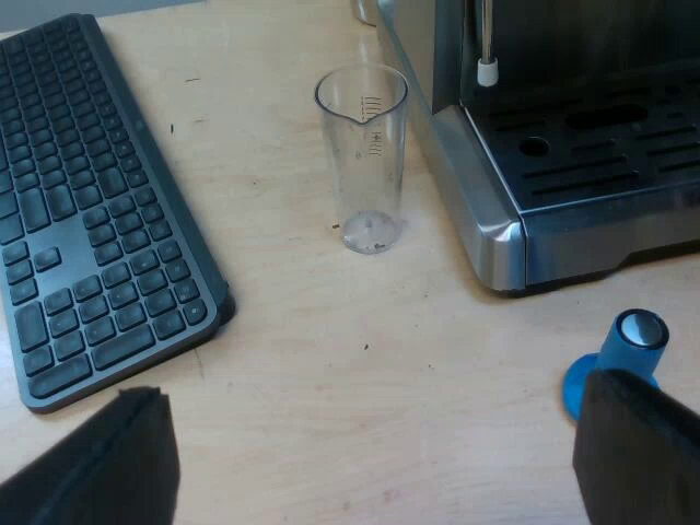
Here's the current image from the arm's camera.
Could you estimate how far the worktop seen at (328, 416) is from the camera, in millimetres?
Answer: 369 millimetres.
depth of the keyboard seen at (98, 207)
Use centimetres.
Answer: 47 centimetres.
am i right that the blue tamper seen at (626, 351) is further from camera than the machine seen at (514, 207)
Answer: No.
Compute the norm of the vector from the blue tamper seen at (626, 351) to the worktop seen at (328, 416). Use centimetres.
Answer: 16 centimetres.
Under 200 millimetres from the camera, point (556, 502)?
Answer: No.
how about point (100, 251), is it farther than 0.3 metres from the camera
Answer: Yes.
